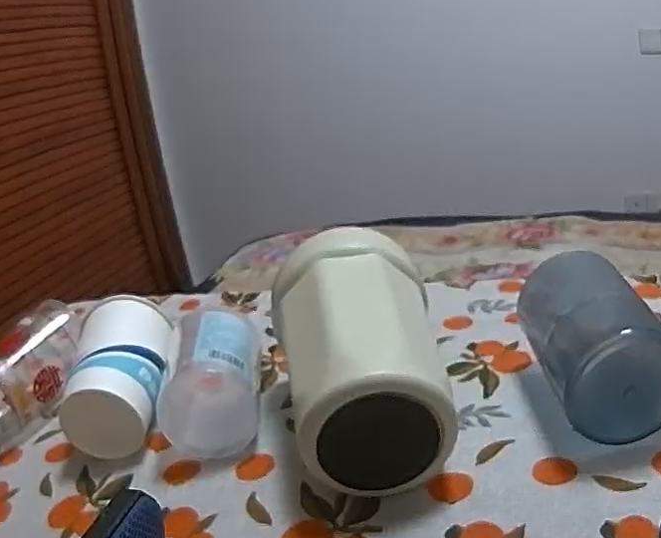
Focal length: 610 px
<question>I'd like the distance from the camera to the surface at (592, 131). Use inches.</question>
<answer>about 81 inches</answer>
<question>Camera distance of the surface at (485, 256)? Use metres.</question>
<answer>about 1.29 metres</answer>
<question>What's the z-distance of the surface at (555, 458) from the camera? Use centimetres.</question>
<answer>about 26 centimetres</answer>
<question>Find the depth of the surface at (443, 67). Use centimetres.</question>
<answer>about 212 centimetres</answer>
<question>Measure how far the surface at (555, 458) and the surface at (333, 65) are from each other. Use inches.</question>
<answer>about 85 inches</answer>
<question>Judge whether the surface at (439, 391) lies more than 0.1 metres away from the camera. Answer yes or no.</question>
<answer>yes</answer>
